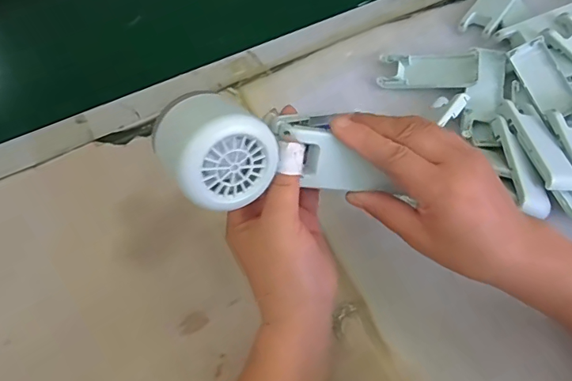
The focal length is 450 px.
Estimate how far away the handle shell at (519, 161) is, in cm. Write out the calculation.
Opposite edges: (502, 117), (538, 218)
Real span ≈ 9.8 cm
Apparent span = √((538 − 502)² + (218 − 117)²) = 107 px
Depth = focal length × real span / apparent span = 450 × 9.8 / 107 = 41.2 cm
